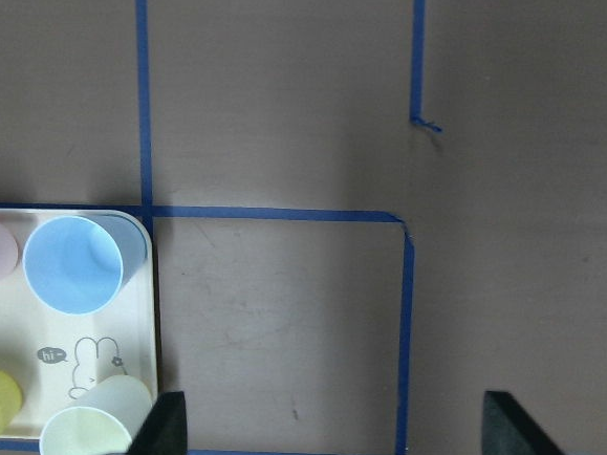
Prompt: Can you tell if the spot at pixel (29, 21) is more than 110 centimeters away from the camera? Answer in JSON.
Response: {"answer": false}

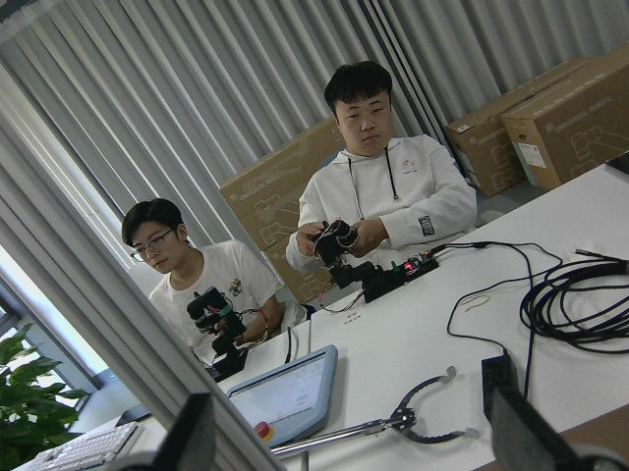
Prompt: Can you tell if the spot at pixel (218, 284) is more than 90 centimeters away from the camera? Answer in JSON.
Response: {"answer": true}

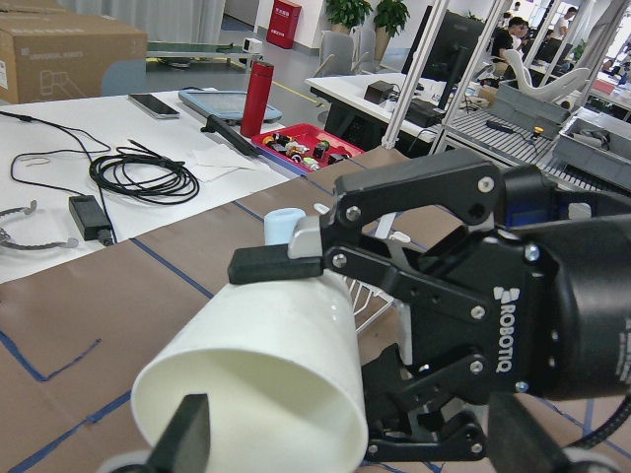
Prompt: Can you tell if the spot at pixel (34, 445) is more than 20 centimeters away from the camera? Answer in JSON.
Response: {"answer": true}

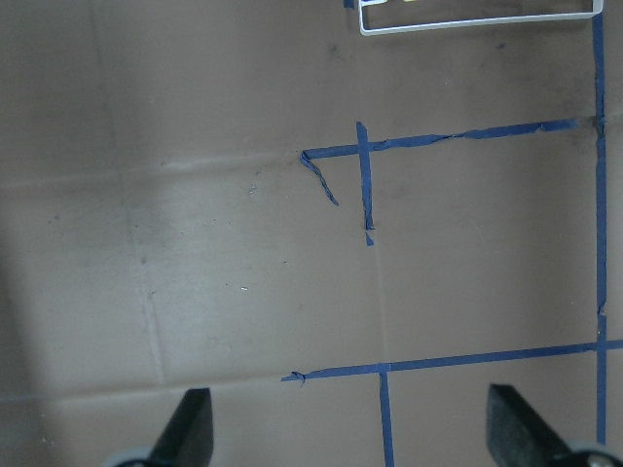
Prompt: Can you tell if the spot at pixel (466, 127) is more than 100 centimeters away from the camera? Answer in JSON.
Response: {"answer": false}

